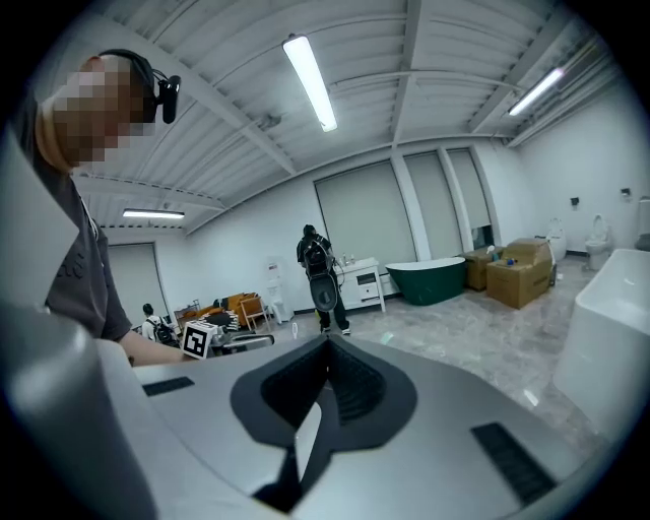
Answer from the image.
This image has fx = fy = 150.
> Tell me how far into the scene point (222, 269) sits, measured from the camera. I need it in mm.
3422
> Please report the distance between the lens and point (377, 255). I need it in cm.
278.2
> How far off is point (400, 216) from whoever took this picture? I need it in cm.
263.7
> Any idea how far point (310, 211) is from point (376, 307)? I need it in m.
2.134
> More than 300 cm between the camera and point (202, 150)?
no
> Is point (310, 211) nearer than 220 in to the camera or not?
yes
